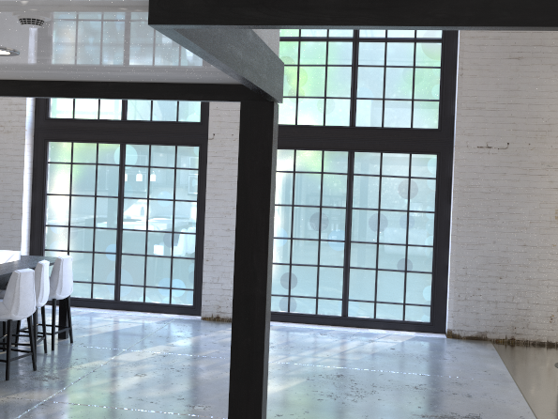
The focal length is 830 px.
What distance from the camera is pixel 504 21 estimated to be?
1.85m

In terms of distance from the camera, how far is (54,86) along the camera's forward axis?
4.08 m

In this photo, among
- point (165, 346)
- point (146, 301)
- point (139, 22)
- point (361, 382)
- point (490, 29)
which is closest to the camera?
point (490, 29)

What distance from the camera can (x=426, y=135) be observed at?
1034cm

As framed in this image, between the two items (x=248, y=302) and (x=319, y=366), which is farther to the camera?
(x=319, y=366)

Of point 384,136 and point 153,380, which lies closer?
point 153,380

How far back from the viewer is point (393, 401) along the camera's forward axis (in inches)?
280

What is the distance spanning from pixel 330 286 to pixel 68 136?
13.1 feet

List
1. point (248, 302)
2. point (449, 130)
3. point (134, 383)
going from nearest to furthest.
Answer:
point (248, 302) < point (134, 383) < point (449, 130)

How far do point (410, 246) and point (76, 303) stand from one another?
4.45m

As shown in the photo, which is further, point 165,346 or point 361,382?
point 165,346

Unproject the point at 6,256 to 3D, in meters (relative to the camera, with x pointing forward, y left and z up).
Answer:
(8.28, 2.75, -0.47)

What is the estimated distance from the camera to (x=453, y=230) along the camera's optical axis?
10.1 meters

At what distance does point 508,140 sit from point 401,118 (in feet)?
4.30

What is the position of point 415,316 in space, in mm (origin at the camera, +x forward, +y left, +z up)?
(10493, -1696, -1320)

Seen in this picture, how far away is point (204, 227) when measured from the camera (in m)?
10.5

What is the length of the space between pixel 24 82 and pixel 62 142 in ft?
23.5

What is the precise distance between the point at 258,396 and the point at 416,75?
23.7 ft

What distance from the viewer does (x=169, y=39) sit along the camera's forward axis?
270cm

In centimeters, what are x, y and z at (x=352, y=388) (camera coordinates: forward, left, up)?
(748, -64, -158)

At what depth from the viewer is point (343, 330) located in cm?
1035

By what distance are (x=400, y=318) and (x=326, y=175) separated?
78.9 inches

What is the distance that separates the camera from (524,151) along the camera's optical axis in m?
9.93
